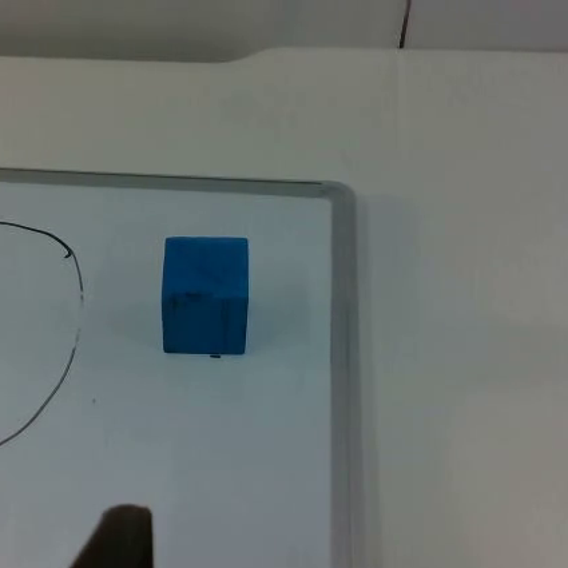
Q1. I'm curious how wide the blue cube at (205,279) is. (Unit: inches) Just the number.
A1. 1.9

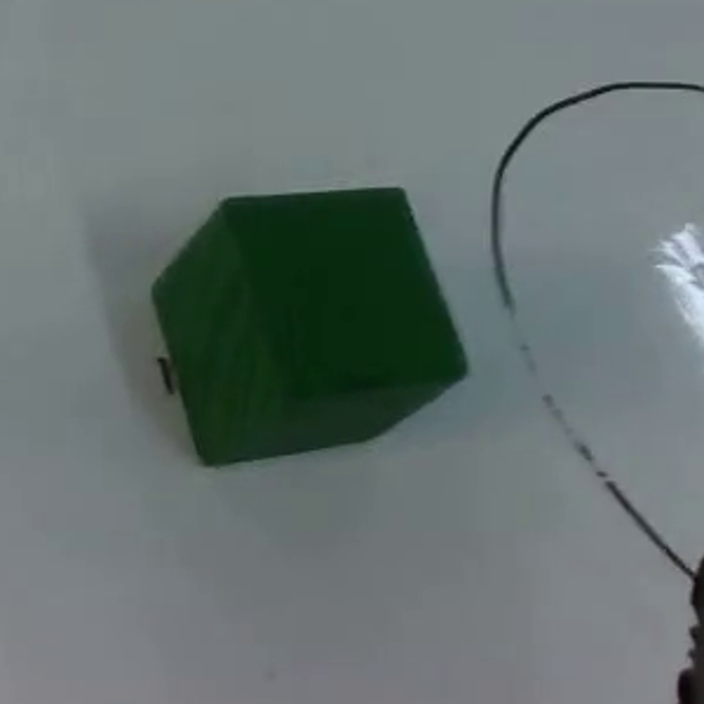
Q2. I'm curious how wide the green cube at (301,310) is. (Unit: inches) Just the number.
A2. 2.6

